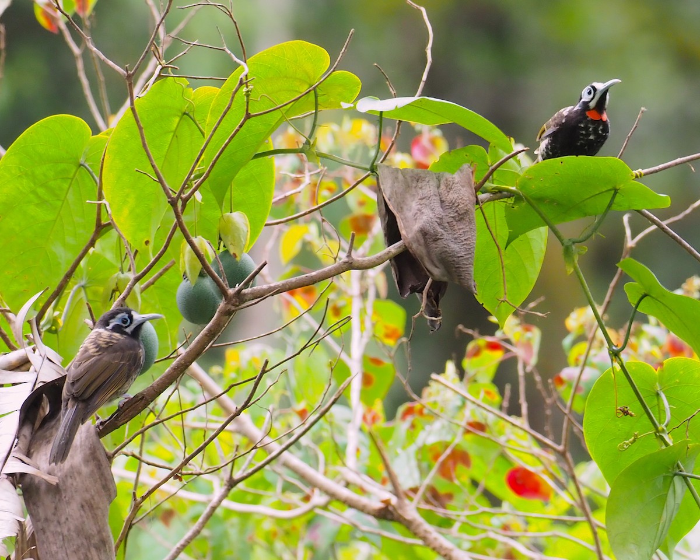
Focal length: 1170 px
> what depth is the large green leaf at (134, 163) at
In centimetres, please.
Depth: 120 centimeters.
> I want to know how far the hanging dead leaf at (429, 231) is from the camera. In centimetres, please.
Roughly 109 centimeters.
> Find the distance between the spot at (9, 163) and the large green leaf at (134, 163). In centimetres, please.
About 16 centimeters.
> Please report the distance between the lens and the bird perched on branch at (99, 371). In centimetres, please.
Close to 125 centimeters.
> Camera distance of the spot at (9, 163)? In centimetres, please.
Somewhere near 127 centimeters.
